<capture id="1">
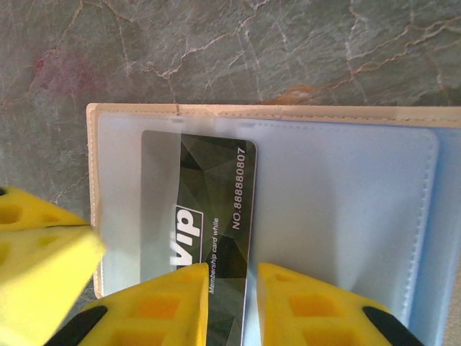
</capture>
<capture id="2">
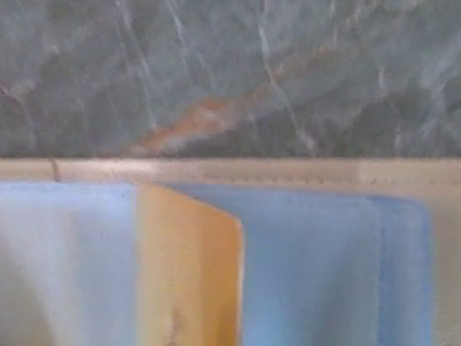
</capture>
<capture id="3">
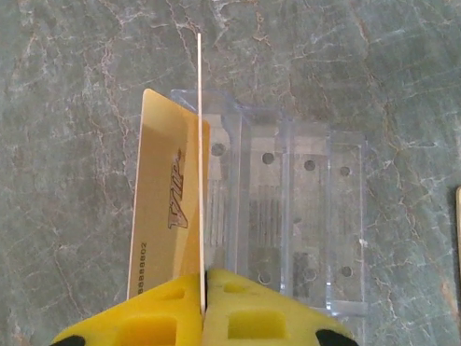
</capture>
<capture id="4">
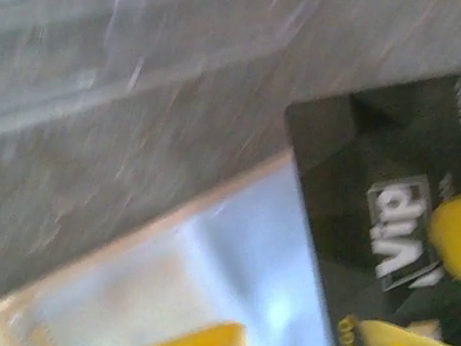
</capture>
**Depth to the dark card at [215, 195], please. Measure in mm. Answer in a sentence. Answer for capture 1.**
The estimated depth of the dark card at [215, 195] from the camera is 101 millimeters.

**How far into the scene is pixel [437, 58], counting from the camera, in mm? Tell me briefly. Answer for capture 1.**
The camera is separated from pixel [437, 58] by 67 millimeters.

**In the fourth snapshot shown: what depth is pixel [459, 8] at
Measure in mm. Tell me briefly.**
The distance from the camera to pixel [459, 8] is 374 millimeters.

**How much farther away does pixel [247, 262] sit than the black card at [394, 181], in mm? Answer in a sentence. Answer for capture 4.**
The depth offset of pixel [247, 262] relative to the black card at [394, 181] is 67 millimeters.

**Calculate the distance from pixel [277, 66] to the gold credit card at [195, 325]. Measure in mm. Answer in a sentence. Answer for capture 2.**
In the real scene, pixel [277, 66] and the gold credit card at [195, 325] are separated by 47 millimeters, point to point.

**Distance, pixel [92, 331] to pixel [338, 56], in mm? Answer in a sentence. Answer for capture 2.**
The vector from pixel [92, 331] to pixel [338, 56] has a length of 77 millimeters.

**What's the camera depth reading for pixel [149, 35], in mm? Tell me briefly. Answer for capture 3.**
The camera sees pixel [149, 35] at a depth of 262 millimeters.

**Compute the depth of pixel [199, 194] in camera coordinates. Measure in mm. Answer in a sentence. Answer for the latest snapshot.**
The estimated depth of pixel [199, 194] from the camera is 208 millimeters.

